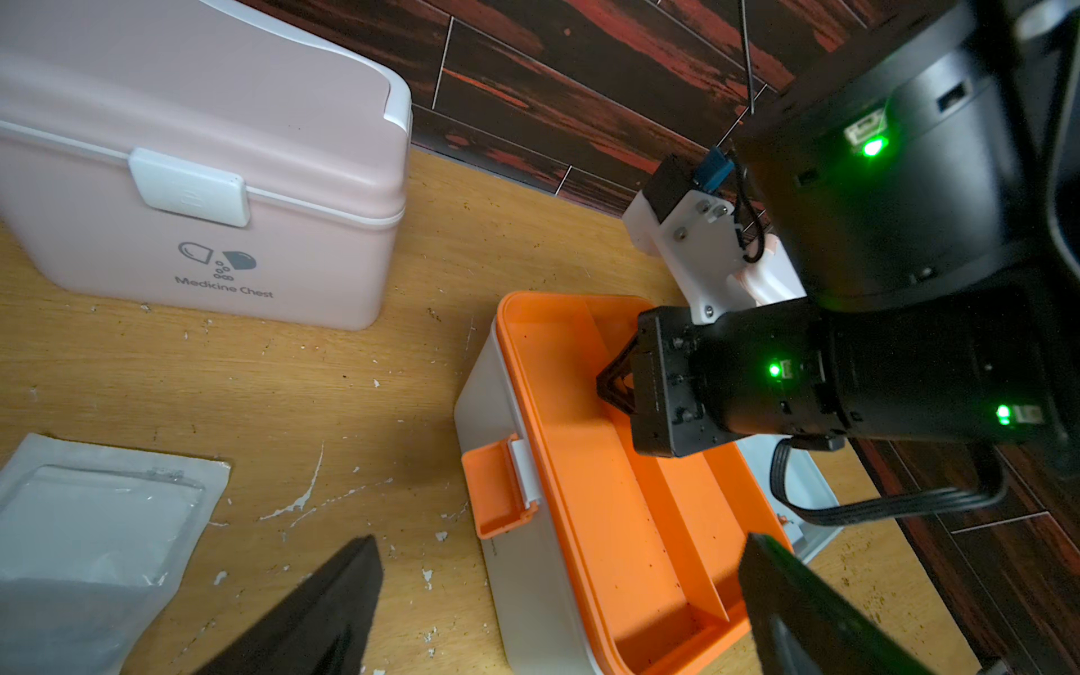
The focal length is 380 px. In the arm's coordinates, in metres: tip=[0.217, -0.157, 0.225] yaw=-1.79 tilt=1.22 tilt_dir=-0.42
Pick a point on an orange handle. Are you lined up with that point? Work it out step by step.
Orange handle: at (500, 512)
Where the gripper would land if lowered straight down: (392, 635)
Gap right in the picture ~ 0.027 m
Gap up in the picture ~ 0.045 m
Picture right, in the arm's axes = (cos(yaw), sin(yaw)) = (cos(-1.79), sin(-1.79)) = (-0.217, -0.976)
Picture up, in the arm's axes = (-sin(yaw), cos(yaw)) = (0.976, -0.217)
Move = gap right * picture right + gap up * picture up = 0.027 * (-0.217, -0.976) + 0.045 * (0.976, -0.217) = (0.038, -0.036) m
Goal = tip + move = (0.217, -0.157) + (0.038, -0.036) = (0.255, -0.193) m
Distance to move = sqrt(0.038**2 + (-0.036)**2) = 0.052 m
Lined up (within 0.02 m)? 0.052 >= 0.02, so no
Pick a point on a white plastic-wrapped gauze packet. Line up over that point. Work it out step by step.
White plastic-wrapped gauze packet: at (140, 495)
Where the gripper would land if lowered straight down: (392, 635)
Gap right in the picture ~ -0.160 m
Gap up in the picture ~ 0.059 m
Picture right, in the arm's axes = (cos(yaw), sin(yaw)) = (cos(-1.79), sin(-1.79)) = (-0.217, -0.976)
Picture up, in the arm's axes = (-sin(yaw), cos(yaw)) = (0.976, -0.217)
Move = gap right * picture right + gap up * picture up = -0.160 * (-0.217, -0.976) + 0.059 * (0.976, -0.217) = (0.092, 0.143) m
Goal = tip + move = (0.217, -0.157) + (0.092, 0.143) = (0.309, -0.014) m
Distance to move = sqrt(0.092**2 + 0.143**2) = 0.170 m
Lined up before the move (within 0.02 m)? 0.170 >= 0.02, so no
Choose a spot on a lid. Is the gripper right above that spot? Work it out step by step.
Lid: at (654, 521)
Where the gripper would land if lowered straight down: (392, 635)
Gap right in the picture ~ 0.133 m
Gap up in the picture ~ 0.053 m
Picture right, in the arm's axes = (cos(yaw), sin(yaw)) = (cos(-1.79), sin(-1.79)) = (-0.217, -0.976)
Picture up, in the arm's axes = (-sin(yaw), cos(yaw)) = (0.976, -0.217)
Move = gap right * picture right + gap up * picture up = 0.133 * (-0.217, -0.976) + 0.053 * (0.976, -0.217) = (0.023, -0.141) m
Goal = tip + move = (0.217, -0.157) + (0.023, -0.141) = (0.240, -0.298) m
Distance to move = sqrt(0.023**2 + (-0.141)**2) = 0.143 m
Lined up (within 0.02 m)? 0.143 >= 0.02, so no
